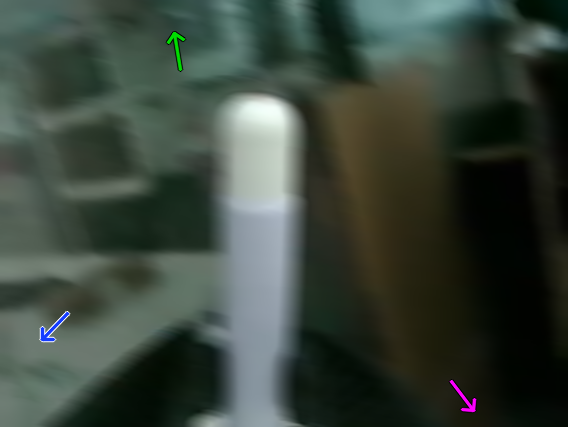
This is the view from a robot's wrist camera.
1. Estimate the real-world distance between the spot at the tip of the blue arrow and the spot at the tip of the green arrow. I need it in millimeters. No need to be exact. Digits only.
486
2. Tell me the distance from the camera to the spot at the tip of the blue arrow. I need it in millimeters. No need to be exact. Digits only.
768
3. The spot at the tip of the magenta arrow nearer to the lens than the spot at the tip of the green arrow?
no
